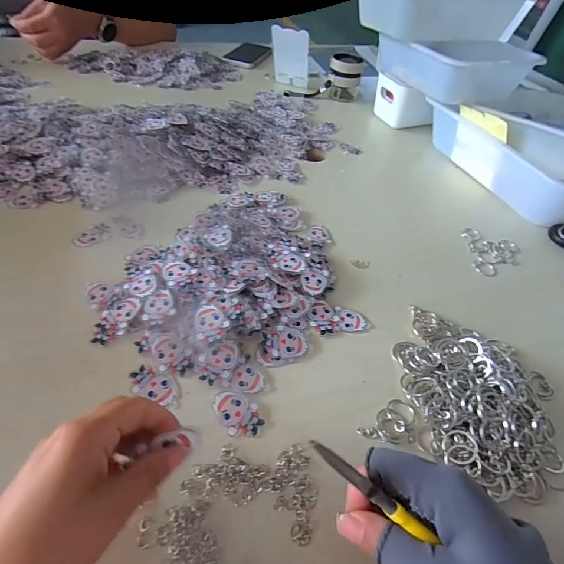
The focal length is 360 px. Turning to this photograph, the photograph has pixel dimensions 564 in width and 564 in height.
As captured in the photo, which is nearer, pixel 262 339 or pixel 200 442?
pixel 200 442

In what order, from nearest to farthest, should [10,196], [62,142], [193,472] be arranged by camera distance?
[193,472]
[10,196]
[62,142]

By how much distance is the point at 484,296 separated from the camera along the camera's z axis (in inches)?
16.17

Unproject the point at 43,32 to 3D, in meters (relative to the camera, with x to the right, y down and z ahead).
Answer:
(-0.467, -0.489, 0.710)

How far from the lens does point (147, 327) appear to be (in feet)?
1.124

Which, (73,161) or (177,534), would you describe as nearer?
(177,534)

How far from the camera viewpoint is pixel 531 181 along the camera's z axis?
0.489m

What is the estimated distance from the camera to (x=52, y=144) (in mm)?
511

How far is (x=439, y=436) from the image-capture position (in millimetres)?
293

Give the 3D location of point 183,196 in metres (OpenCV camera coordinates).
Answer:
(-0.132, -0.114, 0.483)

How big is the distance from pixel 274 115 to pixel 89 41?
19.28 inches

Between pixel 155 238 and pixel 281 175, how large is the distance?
8.64 inches

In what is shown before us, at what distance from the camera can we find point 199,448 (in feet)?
0.907

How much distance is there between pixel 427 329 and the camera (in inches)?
14.43

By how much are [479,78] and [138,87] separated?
61.9cm

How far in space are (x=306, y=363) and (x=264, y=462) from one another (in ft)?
0.311

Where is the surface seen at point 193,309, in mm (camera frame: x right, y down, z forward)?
(-87, 27, 354)

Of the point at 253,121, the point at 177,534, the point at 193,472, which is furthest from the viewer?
the point at 253,121

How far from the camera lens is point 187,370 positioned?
32.0cm

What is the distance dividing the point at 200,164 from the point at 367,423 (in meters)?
0.408

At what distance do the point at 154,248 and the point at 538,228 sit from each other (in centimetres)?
51.9

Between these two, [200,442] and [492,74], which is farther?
[492,74]

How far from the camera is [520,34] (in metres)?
0.781
